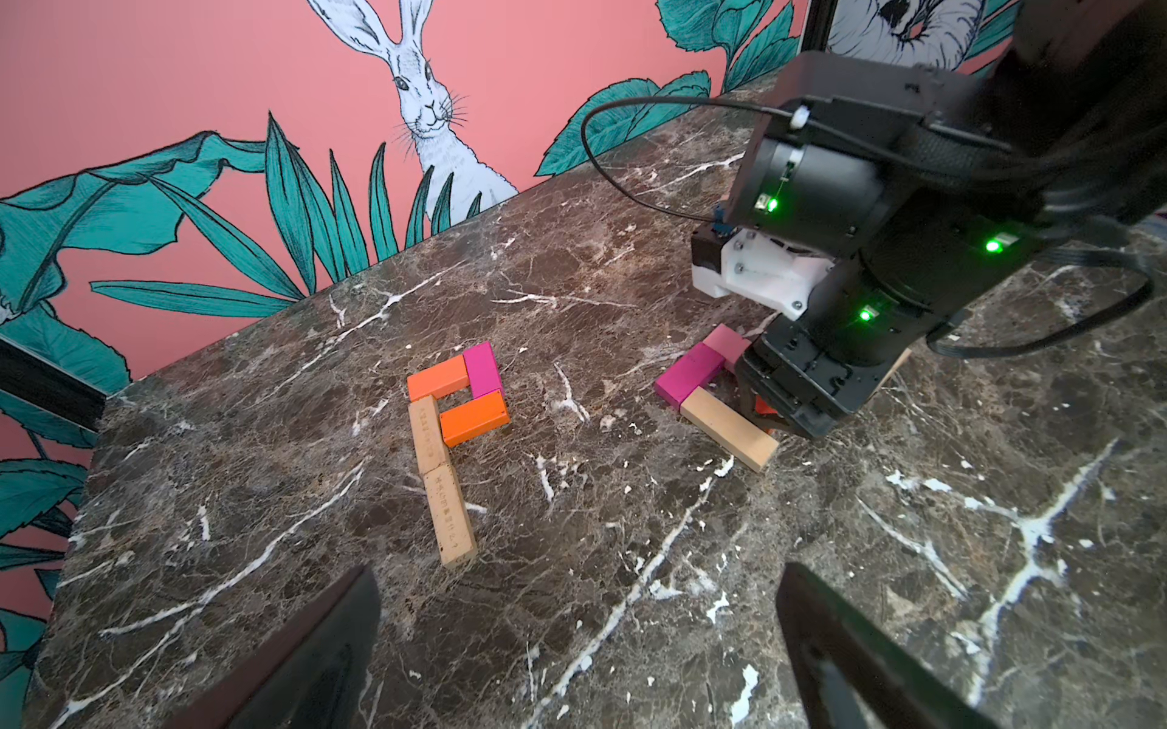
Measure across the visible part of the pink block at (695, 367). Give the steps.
Actual span ~ 6.4 cm
Edges: (663, 397), (714, 351)
Apparent span = sqrt((714 - 663)**2 + (397 - 351)**2) = 69 px
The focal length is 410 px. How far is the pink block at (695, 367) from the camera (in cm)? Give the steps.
Depth = focal length * actual span / apparent span = 410 * 6.4 / 69 = 38.0 cm
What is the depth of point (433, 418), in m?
0.382
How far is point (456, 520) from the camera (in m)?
0.322
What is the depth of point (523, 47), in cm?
53.2
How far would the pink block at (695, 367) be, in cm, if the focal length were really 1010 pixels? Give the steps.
Depth = focal length * actual span / apparent span = 1010 * 6.4 / 69 = 93.7 cm
